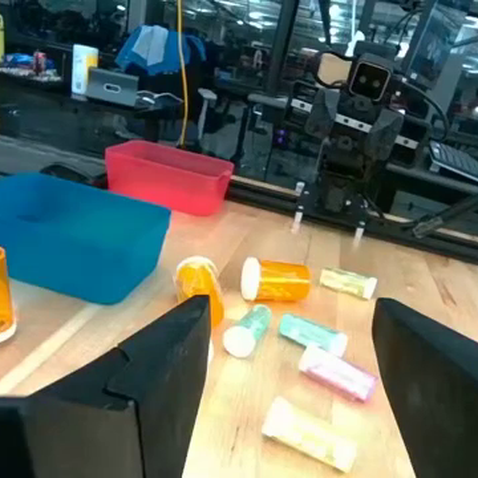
Q1. If a claw at its widest opening fit the orange bottle at pixel (275, 280) with no room to spare, could it pick up the blue bin at pixel (105, 231)?
A1. No.

Q2. Which would leave less of the scene visible when the robot holds it up to its camera, the orange bottle at pixel (275, 280) or the blue bin at pixel (105, 231)?
A2. The blue bin.

